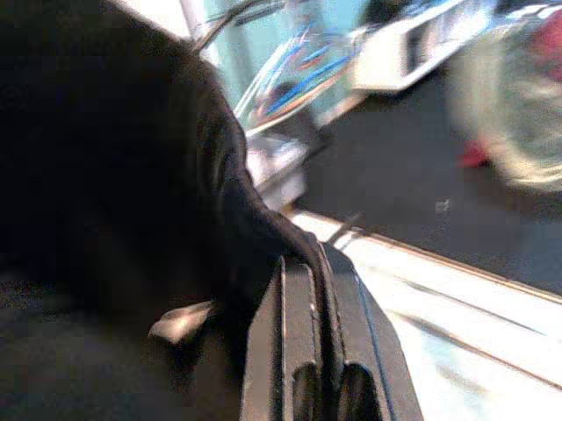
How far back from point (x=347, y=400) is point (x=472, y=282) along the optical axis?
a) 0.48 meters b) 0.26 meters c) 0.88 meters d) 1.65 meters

c)

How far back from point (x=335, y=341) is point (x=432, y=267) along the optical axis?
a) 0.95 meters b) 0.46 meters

a)

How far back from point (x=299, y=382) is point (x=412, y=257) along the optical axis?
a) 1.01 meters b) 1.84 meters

a)

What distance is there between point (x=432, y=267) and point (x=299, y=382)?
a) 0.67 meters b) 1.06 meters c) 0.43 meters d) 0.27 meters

b)

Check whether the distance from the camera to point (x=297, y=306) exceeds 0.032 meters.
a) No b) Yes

b)

